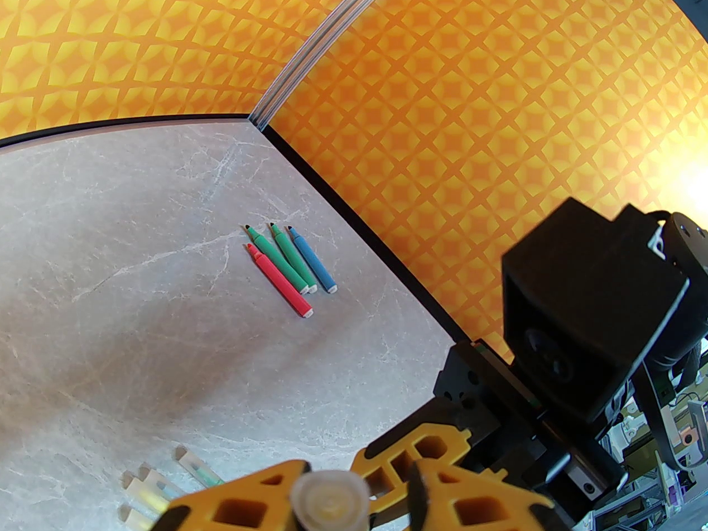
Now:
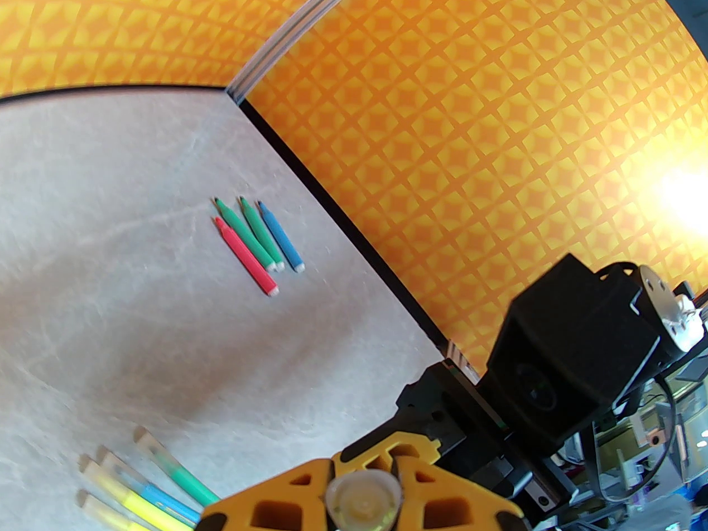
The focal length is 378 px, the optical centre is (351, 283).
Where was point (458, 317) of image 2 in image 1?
[491, 329]
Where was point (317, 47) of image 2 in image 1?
[334, 70]
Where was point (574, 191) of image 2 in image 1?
[596, 196]
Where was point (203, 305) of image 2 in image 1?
[240, 329]
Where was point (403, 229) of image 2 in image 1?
[432, 245]
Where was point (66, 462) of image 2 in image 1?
[109, 479]
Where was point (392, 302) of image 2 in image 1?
[425, 317]
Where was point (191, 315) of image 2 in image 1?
[229, 339]
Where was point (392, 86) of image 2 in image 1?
[411, 105]
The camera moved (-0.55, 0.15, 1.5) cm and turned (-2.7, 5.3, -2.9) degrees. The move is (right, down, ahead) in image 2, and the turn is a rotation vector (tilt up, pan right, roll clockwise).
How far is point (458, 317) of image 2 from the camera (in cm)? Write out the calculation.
In image 1: (491, 329)
Lens distortion: too large to triangulate
Depth by eye: about 77.4 cm
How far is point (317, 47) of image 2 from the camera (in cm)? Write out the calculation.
In image 1: (334, 70)
Lens distortion: too large to triangulate
Depth by eye: about 65.1 cm
